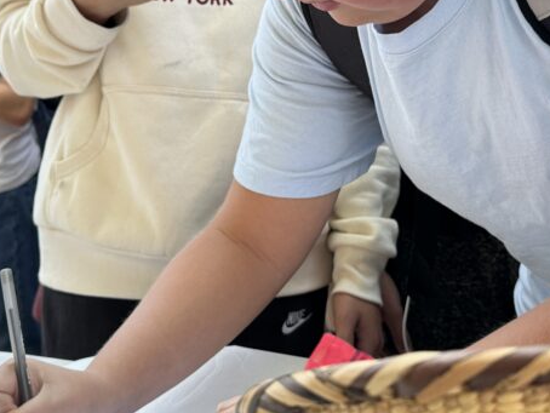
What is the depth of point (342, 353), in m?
0.875
